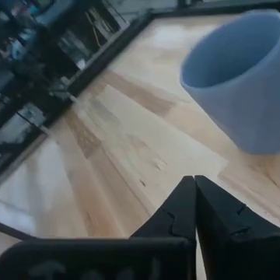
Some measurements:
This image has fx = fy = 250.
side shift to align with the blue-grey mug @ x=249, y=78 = right 4.3 centimeters
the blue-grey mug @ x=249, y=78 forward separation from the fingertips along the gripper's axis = 7.5 centimeters
